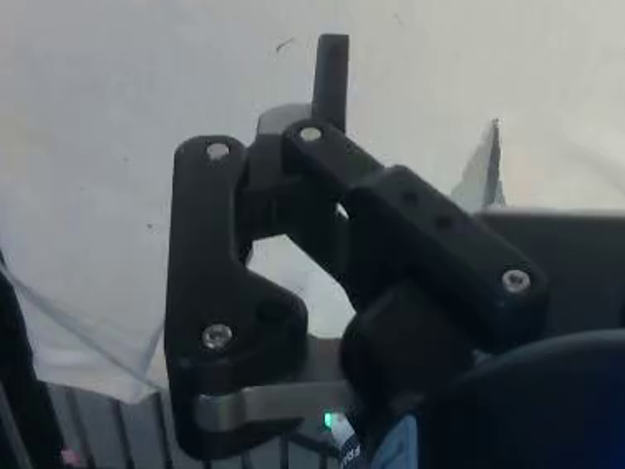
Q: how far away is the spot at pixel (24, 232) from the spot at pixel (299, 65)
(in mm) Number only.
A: 291
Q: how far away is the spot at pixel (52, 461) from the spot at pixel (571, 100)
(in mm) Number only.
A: 705
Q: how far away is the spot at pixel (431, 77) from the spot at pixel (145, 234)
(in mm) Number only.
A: 280
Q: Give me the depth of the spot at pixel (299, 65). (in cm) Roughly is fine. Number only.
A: 67
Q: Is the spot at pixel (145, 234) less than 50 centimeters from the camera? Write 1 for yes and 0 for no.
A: 0
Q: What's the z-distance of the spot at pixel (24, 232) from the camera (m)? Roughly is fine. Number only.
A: 0.83
